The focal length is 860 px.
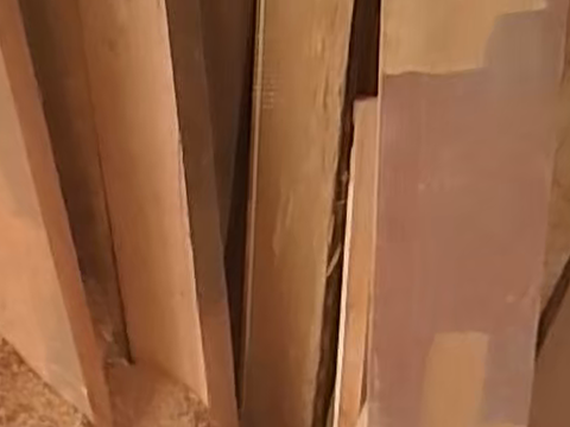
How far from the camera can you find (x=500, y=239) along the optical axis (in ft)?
2.697

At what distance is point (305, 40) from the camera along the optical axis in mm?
906

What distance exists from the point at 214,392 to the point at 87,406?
16.5 cm

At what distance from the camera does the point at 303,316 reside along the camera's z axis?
1089 mm

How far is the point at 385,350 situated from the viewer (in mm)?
892

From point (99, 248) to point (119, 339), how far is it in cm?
12.8

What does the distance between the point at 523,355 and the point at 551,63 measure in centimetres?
28.4

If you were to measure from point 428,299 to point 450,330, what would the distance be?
4.1 cm

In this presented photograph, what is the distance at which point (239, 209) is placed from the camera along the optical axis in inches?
42.67

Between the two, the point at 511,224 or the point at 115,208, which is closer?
the point at 511,224

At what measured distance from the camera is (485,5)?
30.58 inches

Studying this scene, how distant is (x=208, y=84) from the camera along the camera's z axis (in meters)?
0.947

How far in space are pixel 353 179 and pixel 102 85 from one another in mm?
300

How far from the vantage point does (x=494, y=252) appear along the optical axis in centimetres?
82.8

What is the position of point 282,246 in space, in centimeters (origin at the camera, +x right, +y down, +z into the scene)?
(-0.5, 3.9, 105.0)

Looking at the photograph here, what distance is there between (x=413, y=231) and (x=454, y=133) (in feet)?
0.328

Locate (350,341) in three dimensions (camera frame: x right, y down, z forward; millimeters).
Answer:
(78, 155, 1068)

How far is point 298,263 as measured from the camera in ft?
3.442

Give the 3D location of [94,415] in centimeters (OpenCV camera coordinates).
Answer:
(-22.3, 23.5, 99.5)
